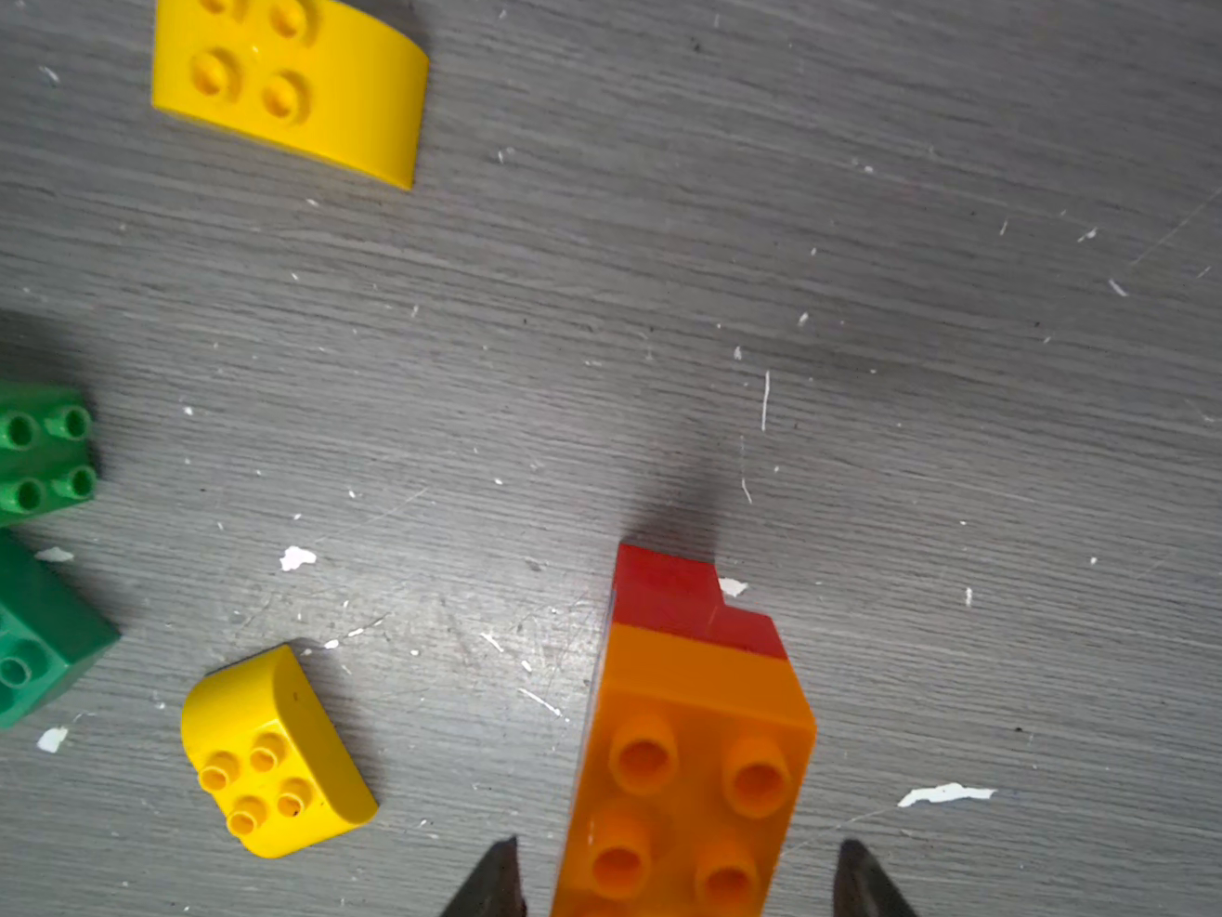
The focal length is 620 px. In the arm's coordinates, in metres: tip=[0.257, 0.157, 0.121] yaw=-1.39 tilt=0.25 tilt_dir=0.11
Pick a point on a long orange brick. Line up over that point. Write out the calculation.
Long orange brick: pixel (677, 849)
Where the gripper would land: (692, 869)
Offset right in the picture ≈ -0.003 m
Offset up in the picture ≈ 0.003 m
Picture right, in the arm's axes = (cos(yaw), sin(yaw)) = (cos(-1.39), sin(-1.39)) = (0.180, -0.984)
Picture up, in the arm's axes = (-sin(yaw), cos(yaw)) = (0.984, 0.180)
Move = offset right × picture right + offset up × picture up = -0.003 × (0.180, -0.984) + 0.003 × (0.984, 0.180) = (0.002, 0.003) m
New position = tip + move = (0.257, 0.157) + (0.002, 0.003) = (0.259, 0.160) m
Length of the move = √(0.002² + 0.003²) = 0.004 m
Lined up before moving (within 0.02 m)? 0.004 < 0.02, so yes
